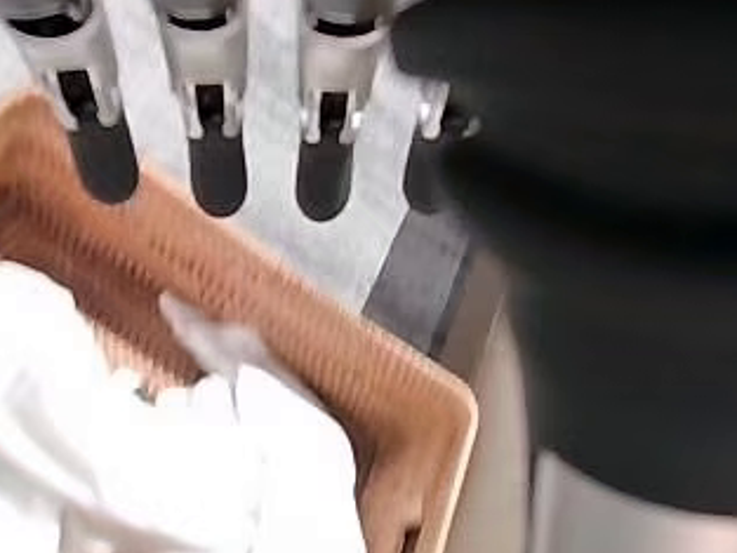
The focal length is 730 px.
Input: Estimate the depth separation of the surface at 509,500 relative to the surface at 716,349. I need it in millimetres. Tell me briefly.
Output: 450 millimeters.
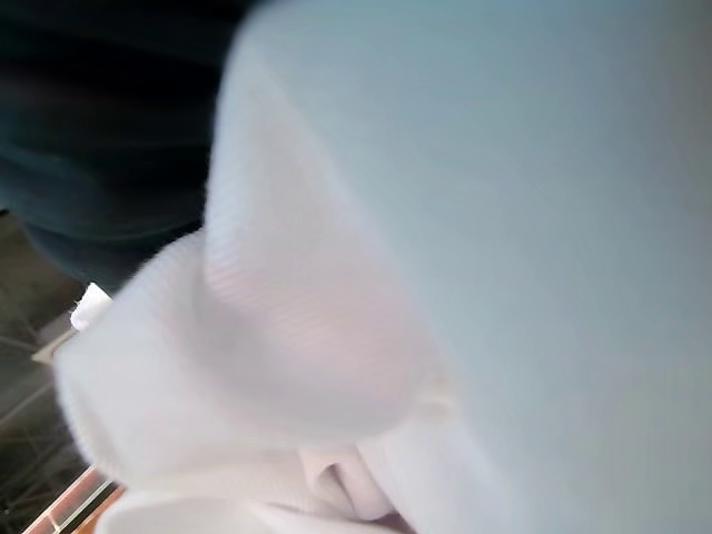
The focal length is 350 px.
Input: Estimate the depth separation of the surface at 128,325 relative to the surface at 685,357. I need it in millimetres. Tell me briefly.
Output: 24 millimeters.
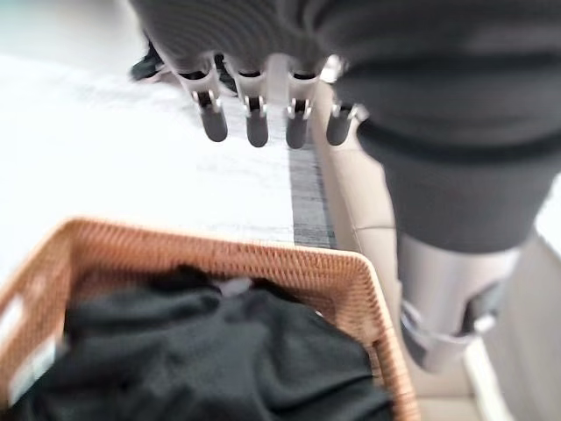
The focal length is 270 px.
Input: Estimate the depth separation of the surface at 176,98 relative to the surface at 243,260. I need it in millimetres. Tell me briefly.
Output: 667 millimeters.
